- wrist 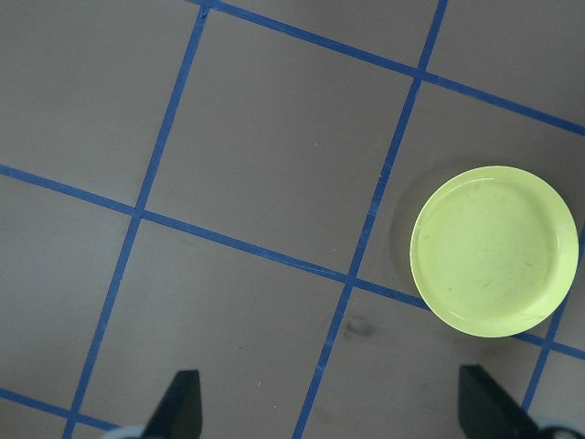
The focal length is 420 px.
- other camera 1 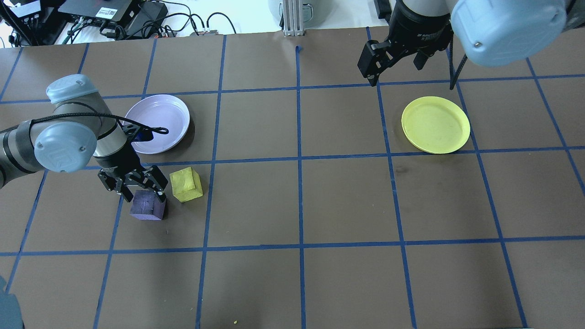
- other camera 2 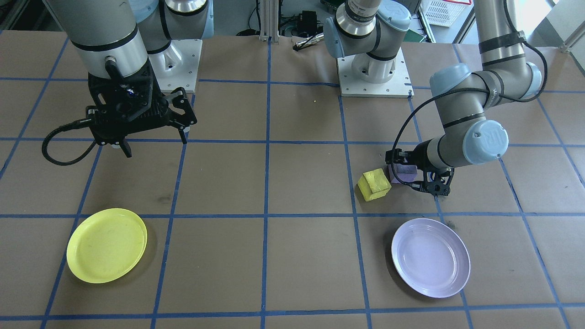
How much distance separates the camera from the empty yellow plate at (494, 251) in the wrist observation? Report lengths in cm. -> Approx. 46.6 cm
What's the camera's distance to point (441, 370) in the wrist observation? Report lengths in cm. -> Approx. 47.5 cm
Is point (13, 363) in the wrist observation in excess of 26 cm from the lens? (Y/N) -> Y
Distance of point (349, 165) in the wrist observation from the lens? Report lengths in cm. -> Approx. 46.2 cm
